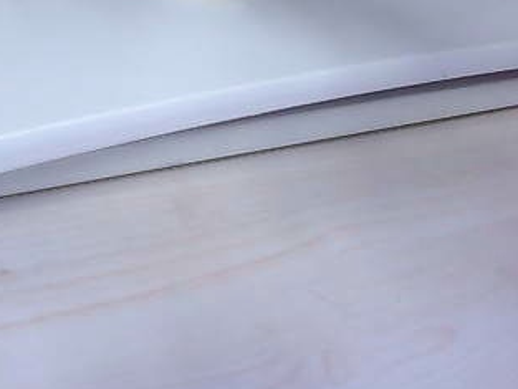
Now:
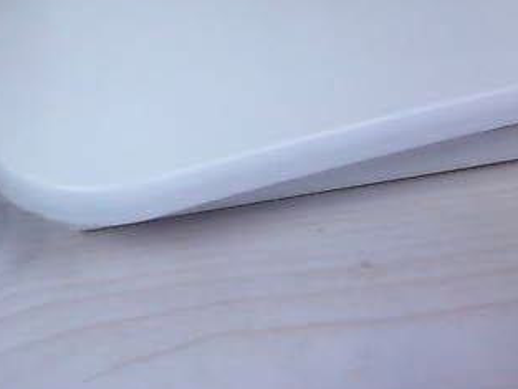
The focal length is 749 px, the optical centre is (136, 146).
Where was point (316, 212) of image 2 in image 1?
out of view
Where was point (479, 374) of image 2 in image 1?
[93, 367]
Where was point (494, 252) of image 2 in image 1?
[115, 255]
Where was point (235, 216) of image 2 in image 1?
out of view
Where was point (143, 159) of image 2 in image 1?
out of view
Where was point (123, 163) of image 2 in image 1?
out of view
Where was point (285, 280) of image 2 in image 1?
out of view
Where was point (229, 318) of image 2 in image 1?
out of view
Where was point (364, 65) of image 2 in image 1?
[5, 82]
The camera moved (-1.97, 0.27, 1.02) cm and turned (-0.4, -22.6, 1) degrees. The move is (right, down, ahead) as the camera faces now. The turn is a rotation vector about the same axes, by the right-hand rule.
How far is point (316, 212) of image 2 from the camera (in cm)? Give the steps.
Same point in image 1: out of view, so can't triangulate
Depth ~ 29.6 cm
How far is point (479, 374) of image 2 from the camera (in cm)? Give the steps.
Same point in image 1: (93, 367)
Lens distortion: small
Corrected for the turn = (93, 367) rotated by (0.4, 22.6, -1) degrees = (402, 372)
Parallax in x = 402 - 479 = -77 px
Pixels from centre = 402 - 136 = 266 px
Depth = (focal length * move right - pixels from centre * move ahead) / parallax = (749 * (-1.97) - 266 * 1.02) / (-77) = (-1475.53 - 271.32) / (-77) = -1746.85 / (-77) = 22.7 cm
